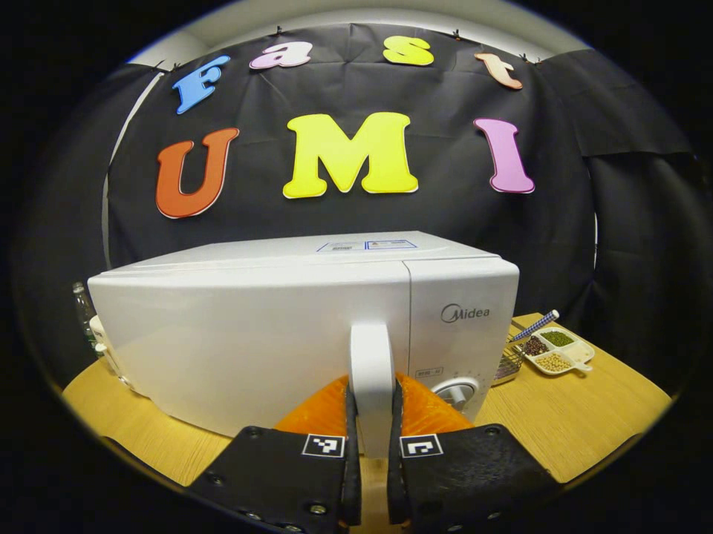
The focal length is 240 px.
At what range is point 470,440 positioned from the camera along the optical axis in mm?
58

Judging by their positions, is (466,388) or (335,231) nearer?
(466,388)

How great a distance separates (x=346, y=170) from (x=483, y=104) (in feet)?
1.744

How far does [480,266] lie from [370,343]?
0.261ft

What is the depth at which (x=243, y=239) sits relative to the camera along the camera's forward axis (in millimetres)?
564

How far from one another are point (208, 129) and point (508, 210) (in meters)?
0.946

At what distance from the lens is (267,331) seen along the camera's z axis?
0.130m

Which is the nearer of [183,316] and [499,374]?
[183,316]

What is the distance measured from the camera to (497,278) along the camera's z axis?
119 mm

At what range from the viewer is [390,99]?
1.759 ft

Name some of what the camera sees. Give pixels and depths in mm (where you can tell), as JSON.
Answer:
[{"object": "control panel", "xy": [462, 326], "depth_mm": 127}, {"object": "wooden table", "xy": [573, 423]}, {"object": "microwave door handle", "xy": [371, 370], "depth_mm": 106}]

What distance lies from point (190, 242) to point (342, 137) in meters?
0.529

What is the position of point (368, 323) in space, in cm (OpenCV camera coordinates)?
(0.6, 3.6, 12.7)

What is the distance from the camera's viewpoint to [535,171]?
524 millimetres

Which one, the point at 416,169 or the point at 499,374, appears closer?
the point at 499,374

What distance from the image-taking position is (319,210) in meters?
0.574

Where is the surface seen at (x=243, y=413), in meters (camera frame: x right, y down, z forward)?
(-0.104, 0.144, 0.153)

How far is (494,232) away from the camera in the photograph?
583 millimetres
